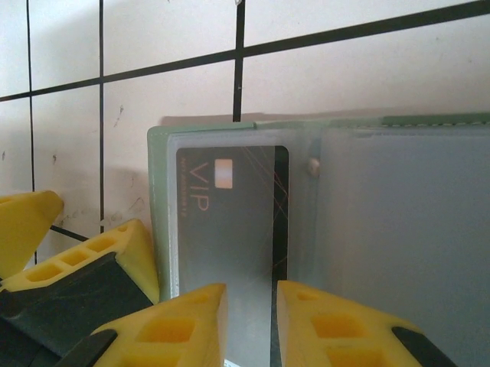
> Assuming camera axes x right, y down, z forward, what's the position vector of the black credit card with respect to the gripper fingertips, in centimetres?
-1.1, -2.0, 2.7
